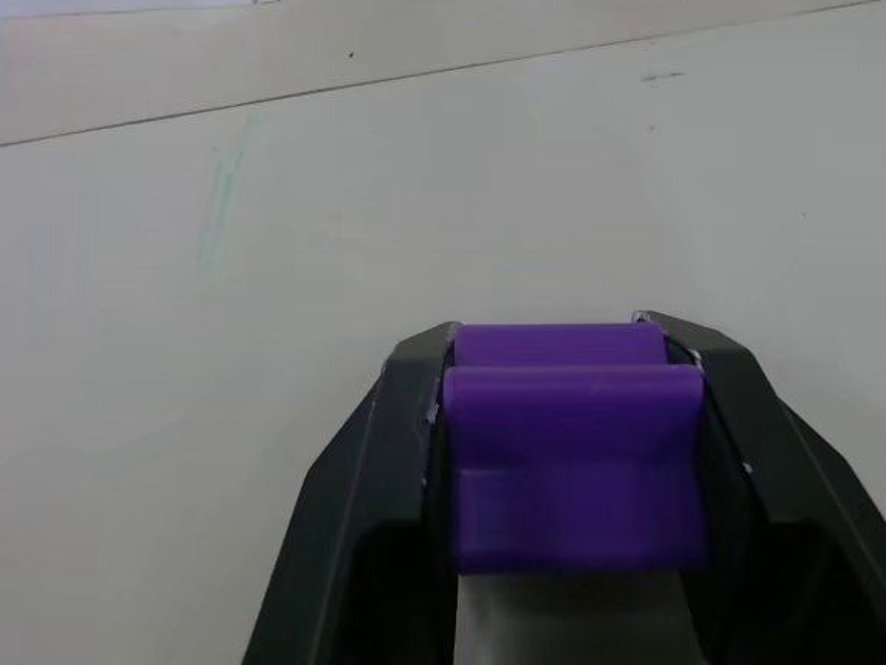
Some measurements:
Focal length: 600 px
Measure the width of the purple block at (575, 479) from the image. Give it in meters. -> Around 0.028 m
What is the distance between the camera and the purple block at (575, 479)? Give it in meters. -> Around 0.069 m
